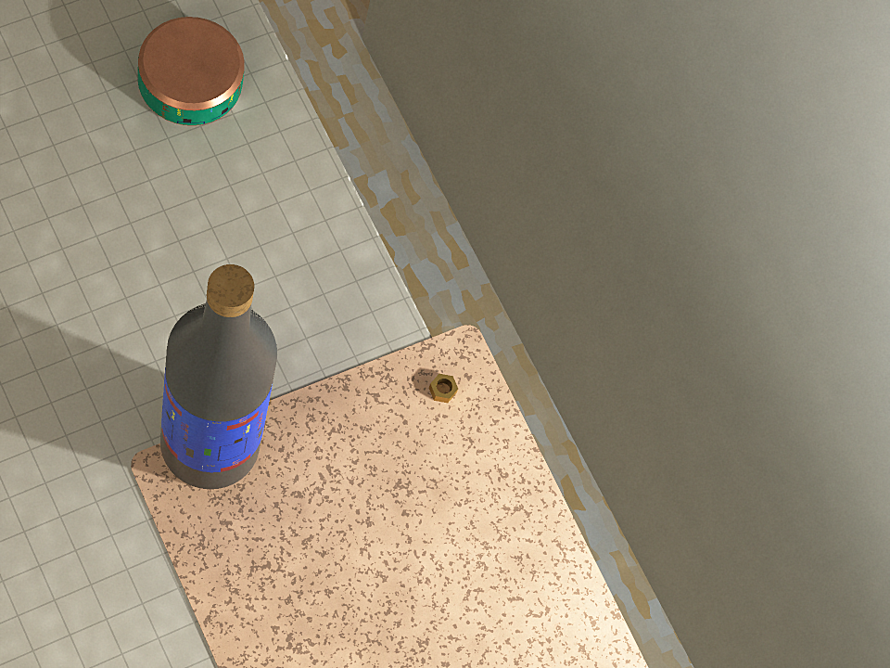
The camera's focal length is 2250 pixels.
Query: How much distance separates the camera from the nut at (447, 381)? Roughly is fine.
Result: 6 ft
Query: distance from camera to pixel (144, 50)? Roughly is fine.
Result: 6 ft
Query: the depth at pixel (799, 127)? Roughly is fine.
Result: 6 ft
